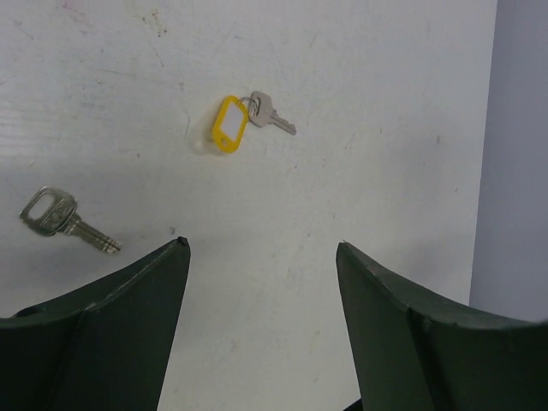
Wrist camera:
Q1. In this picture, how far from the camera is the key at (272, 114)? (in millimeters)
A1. Around 262 mm.

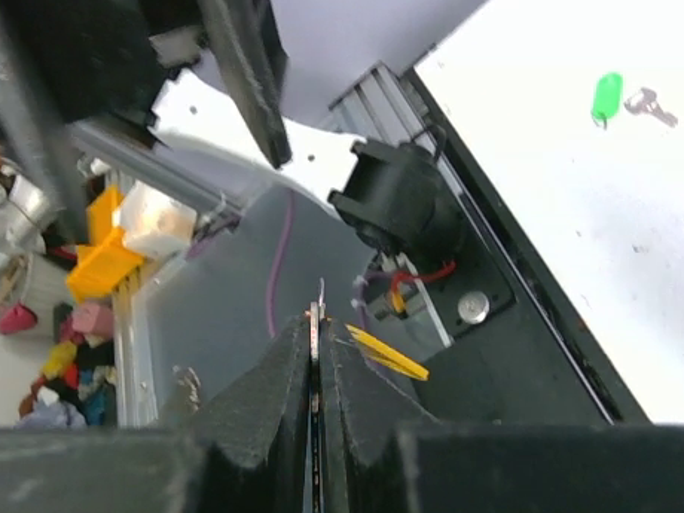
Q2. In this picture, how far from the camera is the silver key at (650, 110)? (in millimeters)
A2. Around 503 mm.

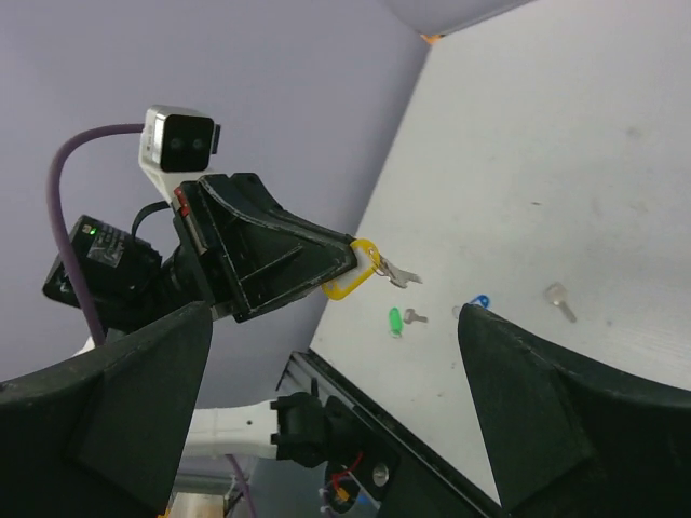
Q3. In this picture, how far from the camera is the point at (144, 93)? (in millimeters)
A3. Around 692 mm.

